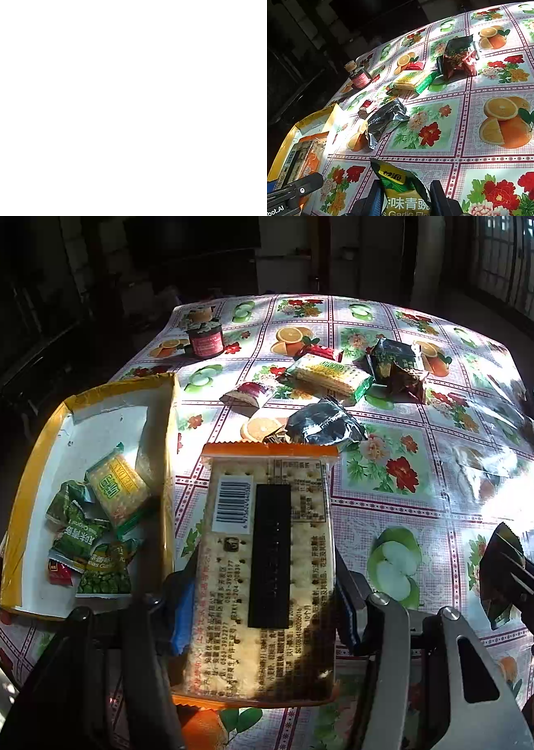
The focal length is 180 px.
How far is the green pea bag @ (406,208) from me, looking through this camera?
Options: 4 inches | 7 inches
4 inches
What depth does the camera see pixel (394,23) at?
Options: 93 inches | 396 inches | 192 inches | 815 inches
93 inches
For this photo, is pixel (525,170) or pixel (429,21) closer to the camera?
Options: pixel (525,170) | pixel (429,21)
pixel (525,170)
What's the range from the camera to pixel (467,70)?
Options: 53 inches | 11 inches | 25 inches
11 inches
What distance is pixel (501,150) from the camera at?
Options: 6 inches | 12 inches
6 inches
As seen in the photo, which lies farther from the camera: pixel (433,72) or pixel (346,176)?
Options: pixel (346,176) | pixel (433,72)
pixel (433,72)
